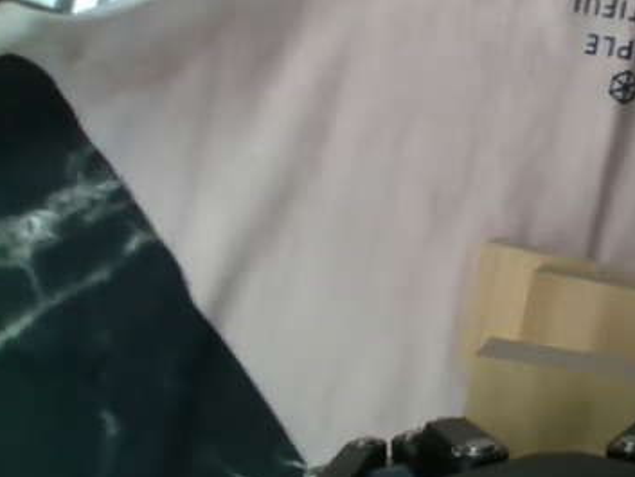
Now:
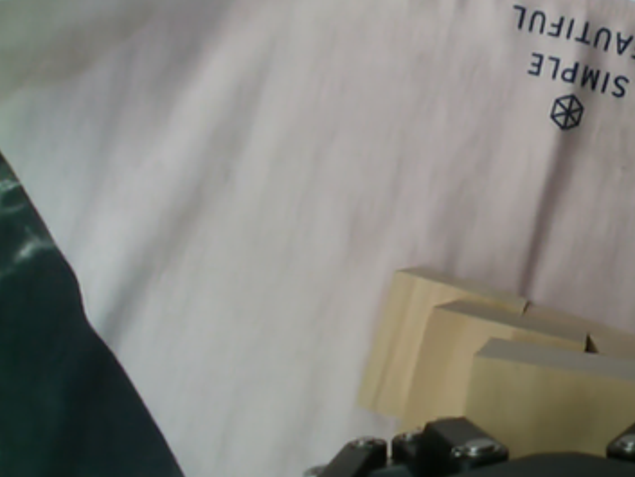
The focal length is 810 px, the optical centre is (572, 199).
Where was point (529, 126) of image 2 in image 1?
[589, 103]
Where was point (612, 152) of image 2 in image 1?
out of view
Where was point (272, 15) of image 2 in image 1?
[346, 12]
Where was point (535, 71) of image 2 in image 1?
[591, 50]
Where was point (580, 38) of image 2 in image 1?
[633, 17]
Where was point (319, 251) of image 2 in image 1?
[404, 228]
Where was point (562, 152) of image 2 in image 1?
[621, 124]
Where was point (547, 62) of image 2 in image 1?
[603, 41]
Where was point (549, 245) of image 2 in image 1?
[614, 211]
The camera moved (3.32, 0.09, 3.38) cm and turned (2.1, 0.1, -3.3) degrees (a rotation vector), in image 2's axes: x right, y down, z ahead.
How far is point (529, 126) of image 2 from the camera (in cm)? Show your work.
Match in image 1: (589, 103)
Lens distortion: small
Corrected for the turn = (589, 103) rotated by (-2.1, -0.1, 3.3) degrees = (592, 134)
Parallax in x = 592 − 529 = 63 px
Pixels from centre = 592 − 572 = 20 px
Depth = (focal length × move right − pixels from centre × move ahead) ÷ parallax = (810 × 3.32 − 20 × 3.38) ÷ 63 = (2689.2 − 67.6) ÷ 63 = 2621.6 ÷ 63 = 41.6 cm
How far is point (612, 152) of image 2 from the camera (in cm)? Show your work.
Match in image 1: out of view, so can't triangulate
Estimated depth ≈ 41.7 cm
